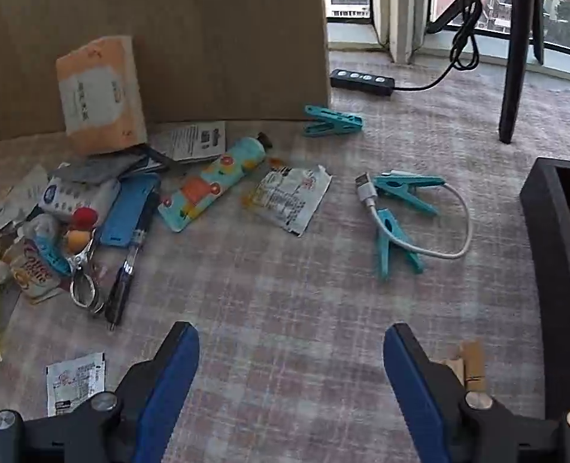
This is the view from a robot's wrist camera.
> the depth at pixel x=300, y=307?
24.9 cm
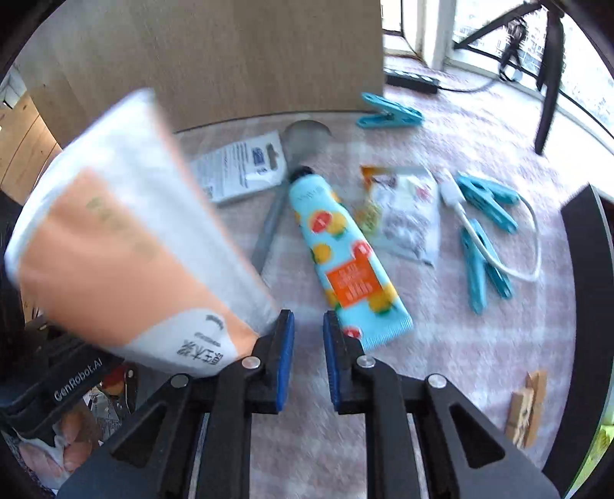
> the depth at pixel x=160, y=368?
6.1 cm
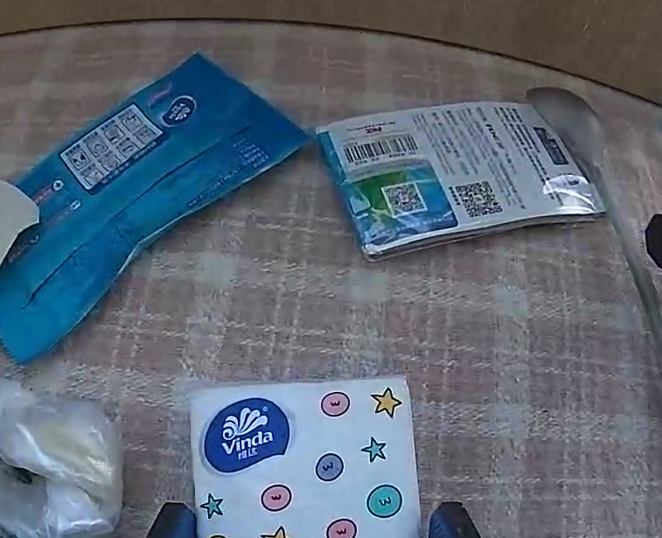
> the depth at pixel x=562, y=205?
18.2 cm
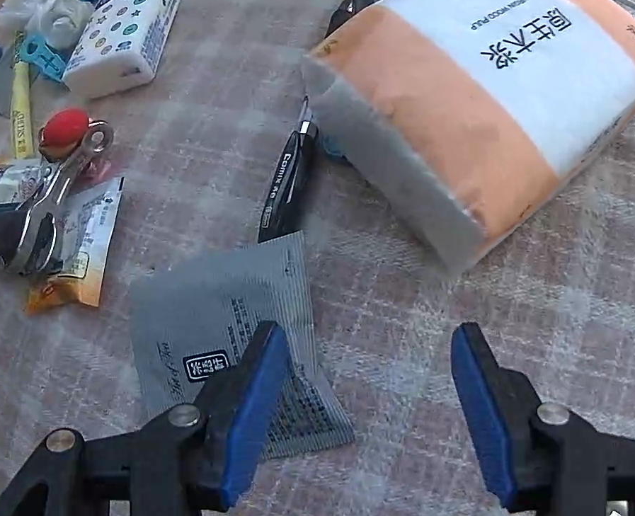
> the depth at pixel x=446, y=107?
10.6 cm
